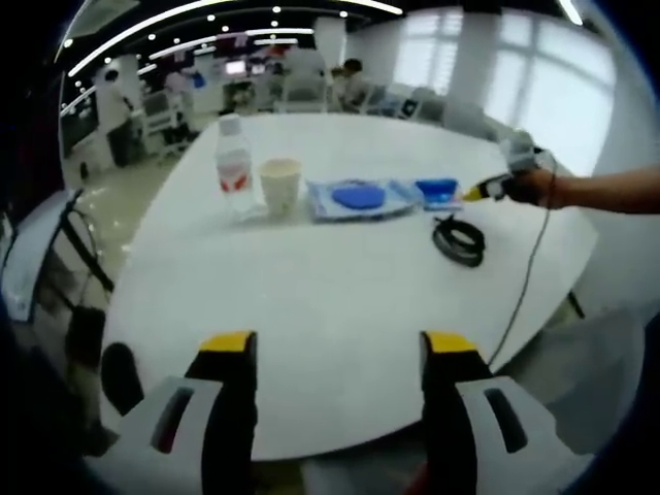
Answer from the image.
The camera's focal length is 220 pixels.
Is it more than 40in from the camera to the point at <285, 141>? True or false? False
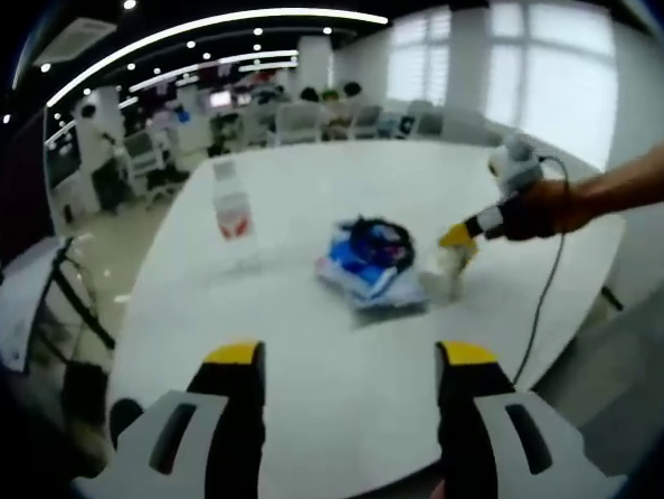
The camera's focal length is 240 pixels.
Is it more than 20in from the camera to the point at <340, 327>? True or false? False
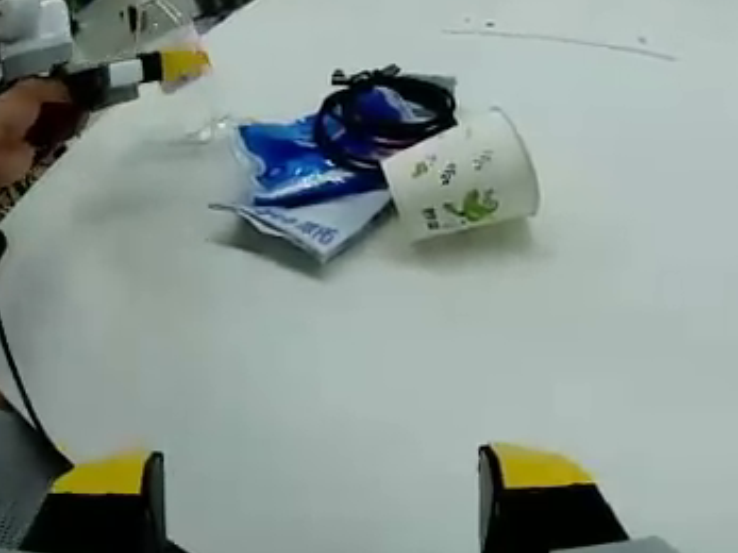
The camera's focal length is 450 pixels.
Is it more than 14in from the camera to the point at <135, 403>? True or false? False
